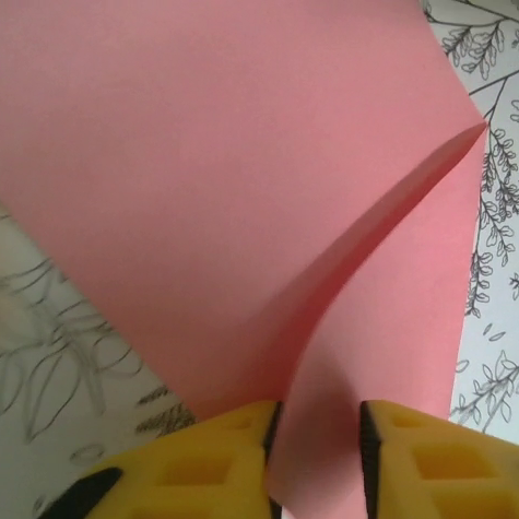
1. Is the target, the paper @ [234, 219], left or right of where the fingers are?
left
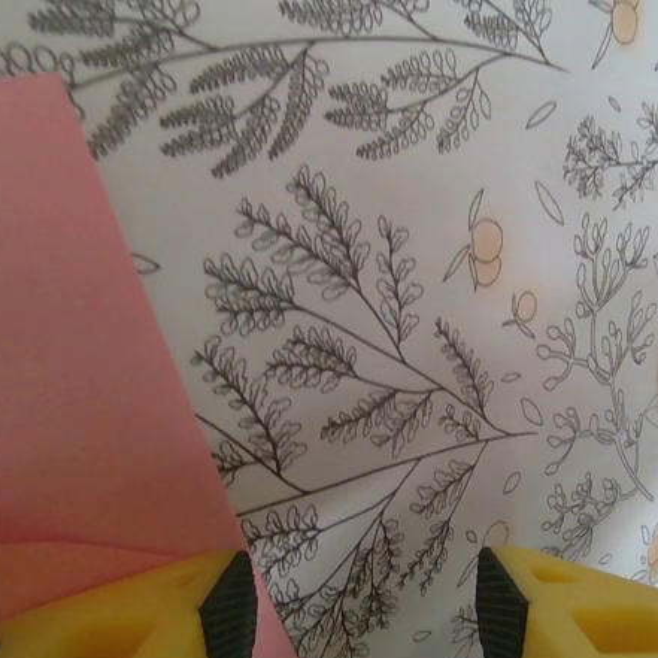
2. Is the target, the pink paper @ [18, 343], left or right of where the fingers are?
left
